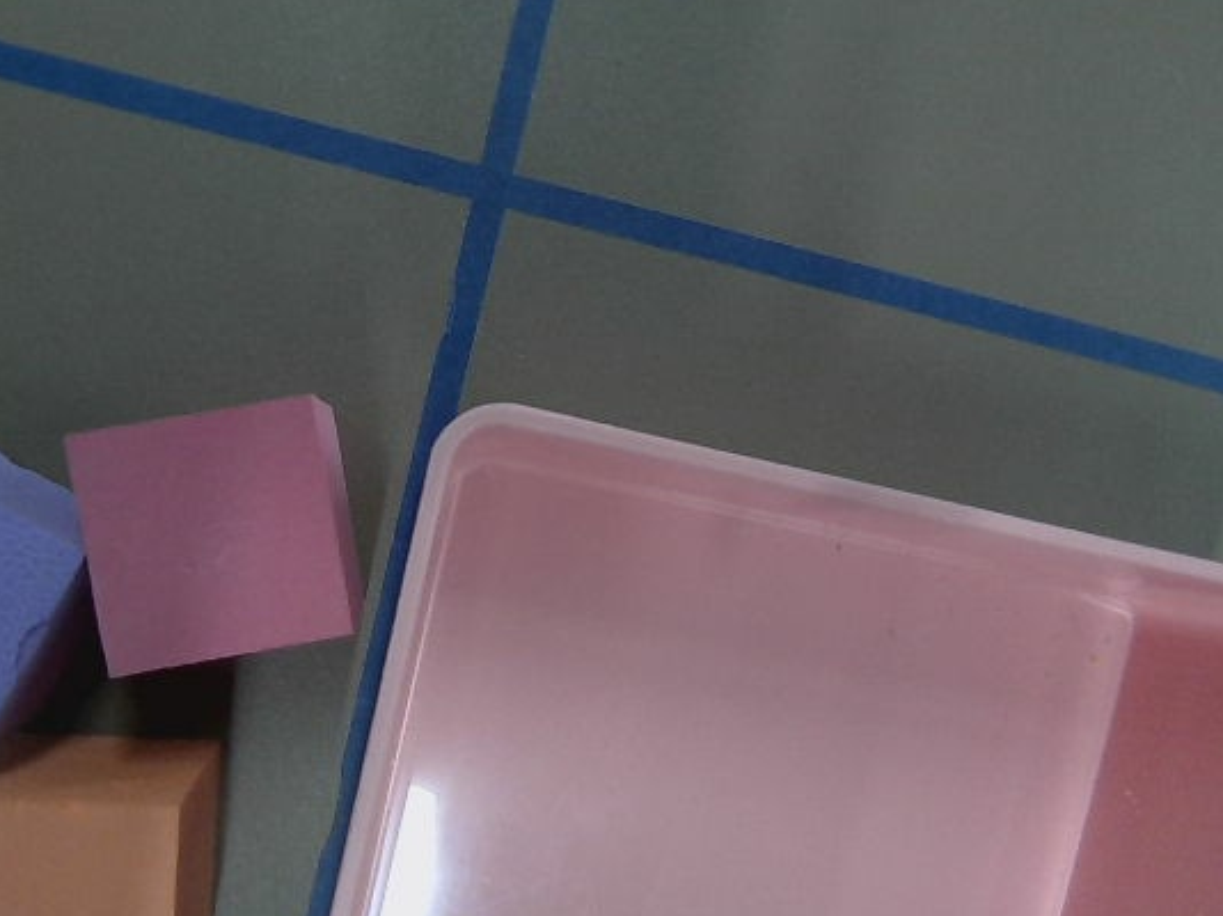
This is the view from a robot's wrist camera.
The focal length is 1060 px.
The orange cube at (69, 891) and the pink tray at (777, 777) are 20.3 cm apart.
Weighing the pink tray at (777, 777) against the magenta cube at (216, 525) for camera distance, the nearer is the magenta cube.
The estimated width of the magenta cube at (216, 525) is 6.0 cm.
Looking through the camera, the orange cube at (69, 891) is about 25.3 cm away.
